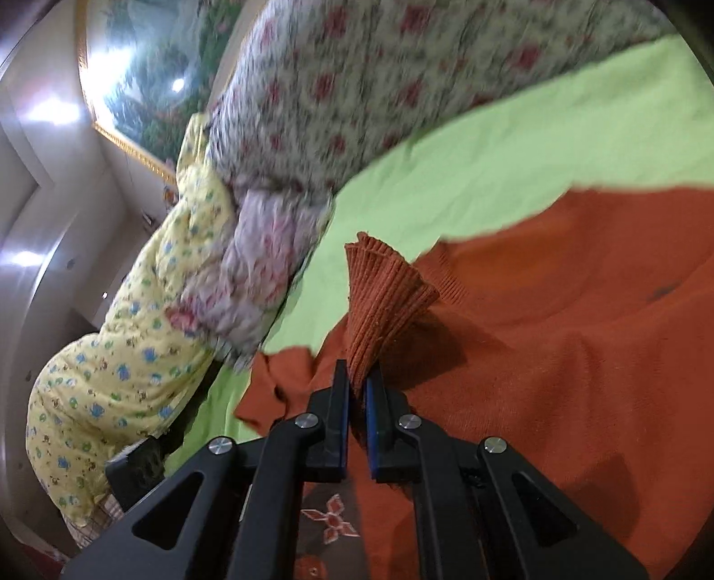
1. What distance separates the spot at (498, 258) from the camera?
212 millimetres
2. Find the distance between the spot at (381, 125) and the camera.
378 millimetres
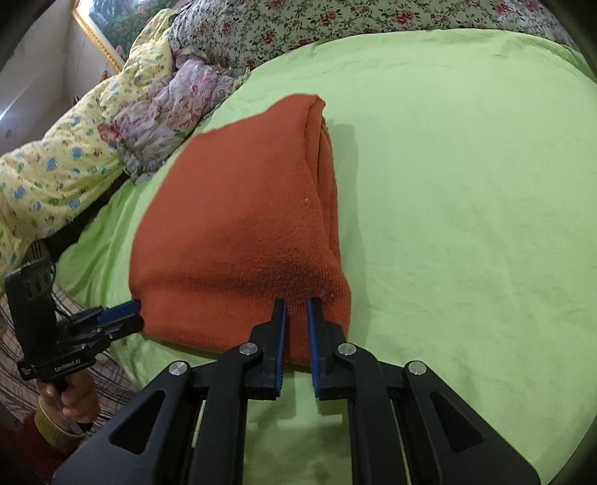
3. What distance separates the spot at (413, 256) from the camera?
124 millimetres
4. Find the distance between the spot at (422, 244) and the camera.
124 millimetres
